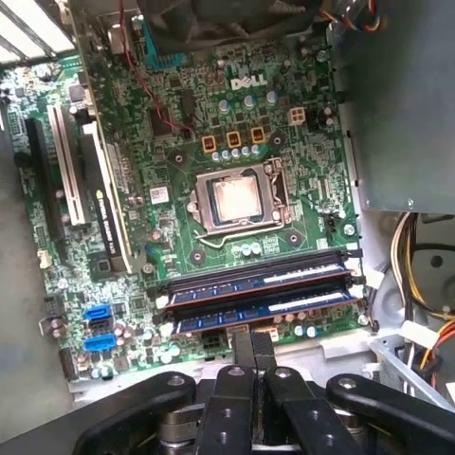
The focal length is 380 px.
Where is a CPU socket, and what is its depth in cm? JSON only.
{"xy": [235, 201], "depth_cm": 27.9}
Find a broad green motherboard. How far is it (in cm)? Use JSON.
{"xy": [210, 149], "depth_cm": 27.6}
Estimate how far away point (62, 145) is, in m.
0.265
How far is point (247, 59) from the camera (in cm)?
27.7
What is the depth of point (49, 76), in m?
0.272
